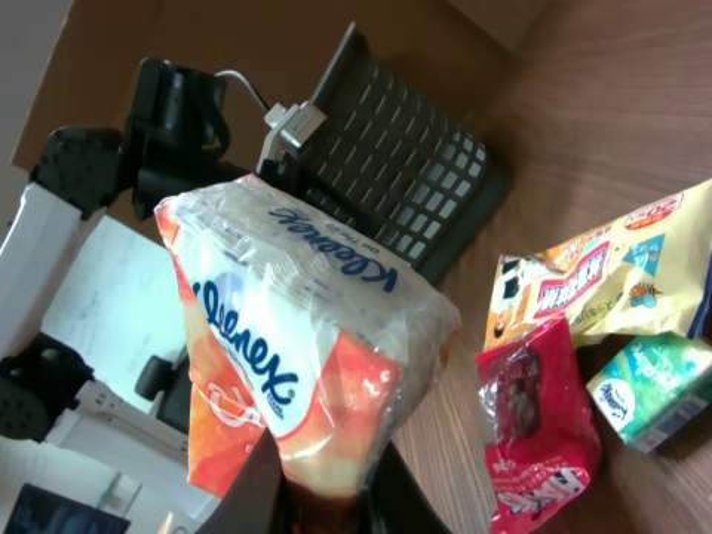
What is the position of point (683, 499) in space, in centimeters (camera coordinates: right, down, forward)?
(18.4, 13.1, 28.0)

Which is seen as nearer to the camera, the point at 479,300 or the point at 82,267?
the point at 479,300

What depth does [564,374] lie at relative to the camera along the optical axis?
1.127ft

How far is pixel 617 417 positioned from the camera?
30.9 centimetres

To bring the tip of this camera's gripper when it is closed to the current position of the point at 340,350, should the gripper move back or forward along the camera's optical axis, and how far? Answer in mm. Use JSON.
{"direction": "back", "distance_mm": 28}

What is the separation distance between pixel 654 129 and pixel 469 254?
259 mm

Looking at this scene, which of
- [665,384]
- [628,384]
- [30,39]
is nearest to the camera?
[665,384]

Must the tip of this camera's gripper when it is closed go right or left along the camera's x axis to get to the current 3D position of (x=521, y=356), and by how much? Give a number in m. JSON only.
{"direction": "right", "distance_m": 0.124}

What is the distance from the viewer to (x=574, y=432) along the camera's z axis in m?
0.341

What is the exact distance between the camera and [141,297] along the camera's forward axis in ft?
8.923

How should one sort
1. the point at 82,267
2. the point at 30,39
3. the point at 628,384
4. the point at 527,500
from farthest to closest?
the point at 82,267 > the point at 30,39 > the point at 527,500 > the point at 628,384

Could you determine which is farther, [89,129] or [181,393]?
[181,393]

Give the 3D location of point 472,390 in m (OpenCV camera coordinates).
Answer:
(0.119, 0.127, 0.501)

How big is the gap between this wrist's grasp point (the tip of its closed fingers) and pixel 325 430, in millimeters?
30

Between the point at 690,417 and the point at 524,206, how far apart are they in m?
0.335

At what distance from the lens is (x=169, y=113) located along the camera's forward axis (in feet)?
1.287

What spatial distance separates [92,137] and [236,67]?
55.5 centimetres

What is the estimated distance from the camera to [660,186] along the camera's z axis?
40.7cm

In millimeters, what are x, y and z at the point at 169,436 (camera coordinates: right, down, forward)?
(-204, 186, 513)

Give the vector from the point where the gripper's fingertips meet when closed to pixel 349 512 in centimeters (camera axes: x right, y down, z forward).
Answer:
(0.5, 0.2, -2.4)

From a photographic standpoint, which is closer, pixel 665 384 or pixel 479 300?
pixel 665 384

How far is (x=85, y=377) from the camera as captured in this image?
0.493 metres

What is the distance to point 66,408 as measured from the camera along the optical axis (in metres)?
0.450

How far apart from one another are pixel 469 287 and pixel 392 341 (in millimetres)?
559

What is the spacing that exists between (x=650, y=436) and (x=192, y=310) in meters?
0.308

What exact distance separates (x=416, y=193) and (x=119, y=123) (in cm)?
60.6

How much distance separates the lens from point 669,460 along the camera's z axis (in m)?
0.296
